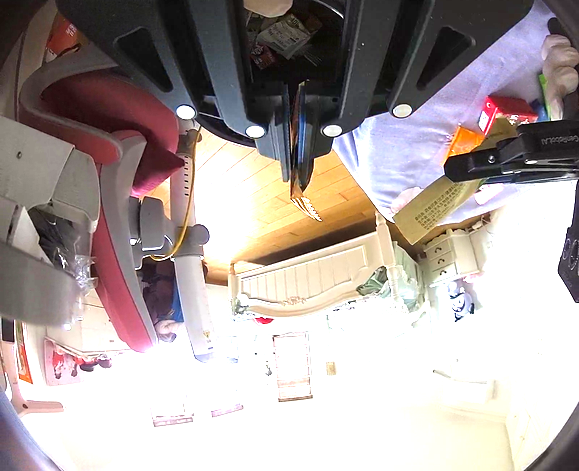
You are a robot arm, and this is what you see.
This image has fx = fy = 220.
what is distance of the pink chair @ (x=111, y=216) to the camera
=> around 0.21 m
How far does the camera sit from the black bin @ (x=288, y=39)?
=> around 0.33 m
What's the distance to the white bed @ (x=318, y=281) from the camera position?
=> around 1.81 m
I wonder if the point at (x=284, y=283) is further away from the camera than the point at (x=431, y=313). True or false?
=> false
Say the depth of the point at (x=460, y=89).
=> around 0.14 m
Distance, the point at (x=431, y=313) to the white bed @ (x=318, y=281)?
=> around 2.21 m
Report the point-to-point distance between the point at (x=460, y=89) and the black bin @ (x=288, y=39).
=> around 0.36 m
